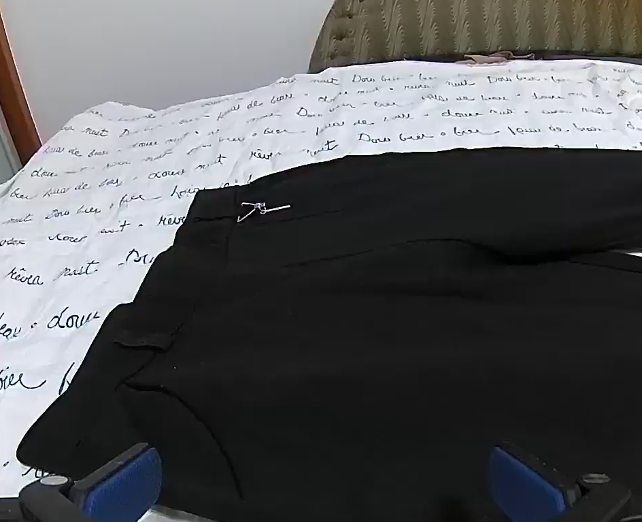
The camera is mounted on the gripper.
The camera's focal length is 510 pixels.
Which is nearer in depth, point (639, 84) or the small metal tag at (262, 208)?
the small metal tag at (262, 208)
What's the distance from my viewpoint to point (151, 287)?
32.2 cm
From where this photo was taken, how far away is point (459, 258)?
30.3 cm
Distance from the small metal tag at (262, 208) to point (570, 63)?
62.9 cm
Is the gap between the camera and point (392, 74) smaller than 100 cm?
yes
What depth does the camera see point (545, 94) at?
61.1 cm
